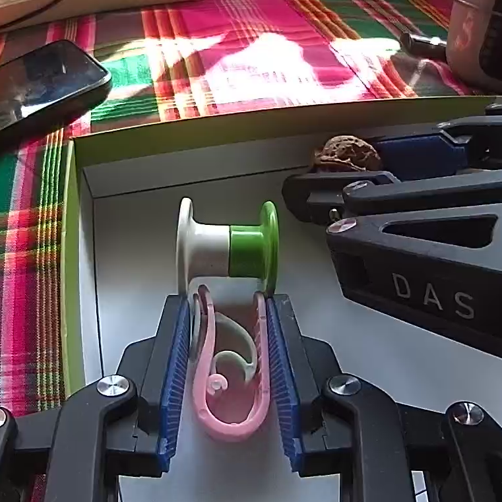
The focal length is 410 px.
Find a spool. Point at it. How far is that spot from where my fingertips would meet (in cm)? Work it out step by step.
Where the fingertips would meet: pixel (224, 310), depth ≈ 13.1 cm
Spool: pixel (205, 249), depth ≈ 12.3 cm
Ahead = object depth − fingertip depth = 12.3 − 13.1 = -0.8 cm
Right of the fingertips ≈ -0.6 cm
Down from the fingertips ≈ -2.1 cm
Total distance = √(ahead² + right² + down²) = √((-0.8)² + (-0.6)² + (-2.1)²) = 2.3 cm
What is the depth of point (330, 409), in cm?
7.4
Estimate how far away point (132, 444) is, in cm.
6.6
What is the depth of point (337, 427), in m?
0.070
